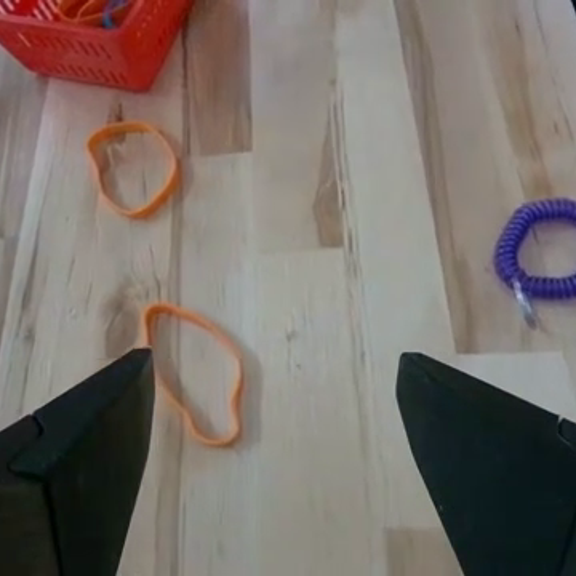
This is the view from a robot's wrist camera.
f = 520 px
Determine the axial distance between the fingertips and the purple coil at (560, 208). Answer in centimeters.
Estimated 13.9 centimeters.

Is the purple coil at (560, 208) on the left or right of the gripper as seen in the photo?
It's right for the purple coil at (560, 208).

